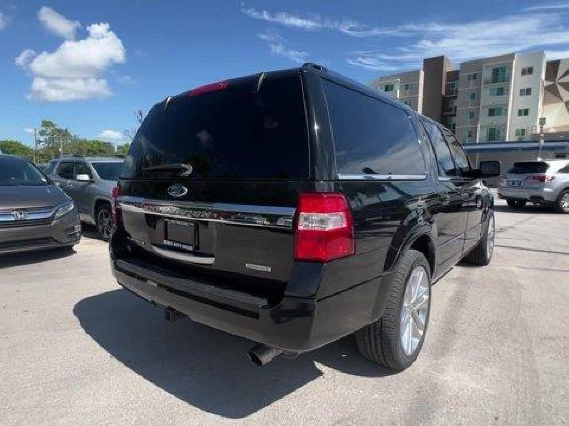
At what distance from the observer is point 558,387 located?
2.86 m

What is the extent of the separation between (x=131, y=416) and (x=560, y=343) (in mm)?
3402

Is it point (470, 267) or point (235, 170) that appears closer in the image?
point (235, 170)

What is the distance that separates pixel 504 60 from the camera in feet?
190

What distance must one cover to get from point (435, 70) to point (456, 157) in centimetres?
6607

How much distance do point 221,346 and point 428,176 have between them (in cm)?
222

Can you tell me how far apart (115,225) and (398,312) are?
7.65 feet

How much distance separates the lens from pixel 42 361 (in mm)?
2933

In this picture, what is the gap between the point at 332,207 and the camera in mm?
2161

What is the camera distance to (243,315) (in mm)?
2198

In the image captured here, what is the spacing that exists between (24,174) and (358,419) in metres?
6.29

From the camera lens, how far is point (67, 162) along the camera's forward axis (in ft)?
29.3

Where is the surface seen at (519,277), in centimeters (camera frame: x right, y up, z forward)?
(306, -85, 560)

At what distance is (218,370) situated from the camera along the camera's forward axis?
2.92 meters

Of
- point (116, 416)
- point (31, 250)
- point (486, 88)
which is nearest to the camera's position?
point (116, 416)

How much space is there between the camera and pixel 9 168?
6.19 m

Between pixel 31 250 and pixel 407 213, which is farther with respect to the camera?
pixel 31 250

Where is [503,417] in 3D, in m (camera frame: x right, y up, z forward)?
(1.28, -1.20, 2.51)

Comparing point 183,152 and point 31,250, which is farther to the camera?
point 31,250

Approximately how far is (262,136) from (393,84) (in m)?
66.5

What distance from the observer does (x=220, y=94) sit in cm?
270

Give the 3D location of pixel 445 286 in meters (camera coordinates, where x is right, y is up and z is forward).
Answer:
(1.91, -0.89, 5.06)

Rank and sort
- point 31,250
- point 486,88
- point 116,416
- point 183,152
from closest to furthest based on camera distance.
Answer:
point 116,416 < point 183,152 < point 31,250 < point 486,88
